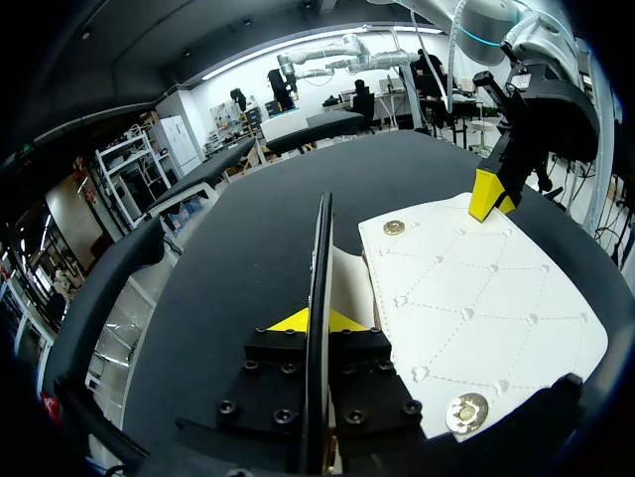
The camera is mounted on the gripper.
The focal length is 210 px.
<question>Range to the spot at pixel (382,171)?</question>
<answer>approximately 0.41 m</answer>
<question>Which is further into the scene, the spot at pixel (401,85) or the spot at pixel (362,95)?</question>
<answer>the spot at pixel (401,85)</answer>
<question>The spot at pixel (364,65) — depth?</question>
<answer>approximately 1.37 m</answer>
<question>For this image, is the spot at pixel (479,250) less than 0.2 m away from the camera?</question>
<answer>yes</answer>
